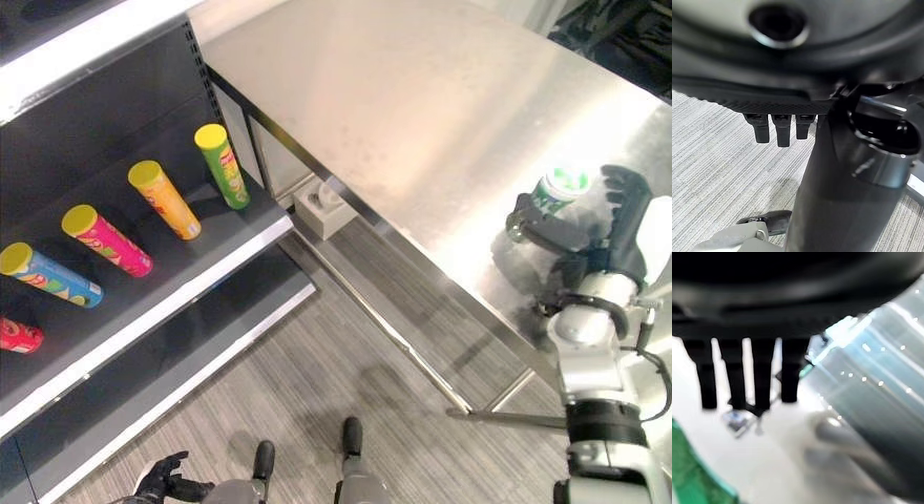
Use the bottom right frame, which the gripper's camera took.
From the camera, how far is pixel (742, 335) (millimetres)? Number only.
73
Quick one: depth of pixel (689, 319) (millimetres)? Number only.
60
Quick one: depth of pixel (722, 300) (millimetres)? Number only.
52
